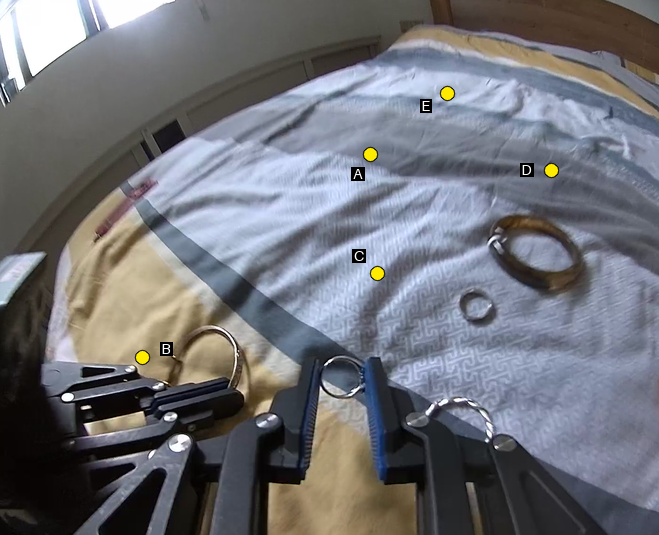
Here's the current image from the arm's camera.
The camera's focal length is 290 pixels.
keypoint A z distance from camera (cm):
30.9
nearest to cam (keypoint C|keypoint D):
keypoint C
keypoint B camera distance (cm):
19.0
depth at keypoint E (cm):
45.1
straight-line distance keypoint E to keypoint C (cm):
47.2
